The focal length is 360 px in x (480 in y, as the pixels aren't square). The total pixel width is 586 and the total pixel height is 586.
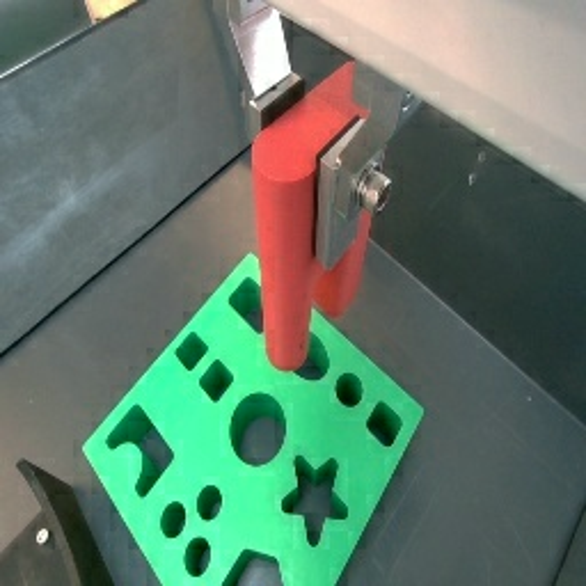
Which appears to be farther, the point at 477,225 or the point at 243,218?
the point at 243,218

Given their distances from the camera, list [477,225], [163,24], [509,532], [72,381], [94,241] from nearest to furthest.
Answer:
1. [509,532]
2. [477,225]
3. [72,381]
4. [94,241]
5. [163,24]

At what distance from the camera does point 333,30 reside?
83 millimetres

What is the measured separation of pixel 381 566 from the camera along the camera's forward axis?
0.322m

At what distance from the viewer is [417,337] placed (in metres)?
0.420

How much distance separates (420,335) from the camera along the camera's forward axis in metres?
0.421

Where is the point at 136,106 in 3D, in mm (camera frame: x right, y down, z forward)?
(-215, -201, 508)

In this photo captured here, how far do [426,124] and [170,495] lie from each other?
0.377 m

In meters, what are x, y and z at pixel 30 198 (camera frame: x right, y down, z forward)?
(-0.331, -0.092, 0.457)

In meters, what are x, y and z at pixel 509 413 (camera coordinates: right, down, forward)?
(0.237, 0.096, 0.376)

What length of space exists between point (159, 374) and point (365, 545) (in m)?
0.235

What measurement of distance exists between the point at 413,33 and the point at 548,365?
404 mm

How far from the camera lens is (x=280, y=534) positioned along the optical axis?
293mm

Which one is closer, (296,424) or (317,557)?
(317,557)

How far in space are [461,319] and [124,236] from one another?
0.451 metres

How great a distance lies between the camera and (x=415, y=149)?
0.402 m

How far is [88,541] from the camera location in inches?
12.83

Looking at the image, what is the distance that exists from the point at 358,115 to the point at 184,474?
282 millimetres

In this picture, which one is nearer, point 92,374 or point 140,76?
point 92,374

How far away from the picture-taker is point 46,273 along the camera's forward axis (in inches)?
18.15

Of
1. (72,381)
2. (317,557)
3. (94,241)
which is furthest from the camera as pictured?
(94,241)

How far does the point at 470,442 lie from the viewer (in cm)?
36.5

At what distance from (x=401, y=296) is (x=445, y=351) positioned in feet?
0.233
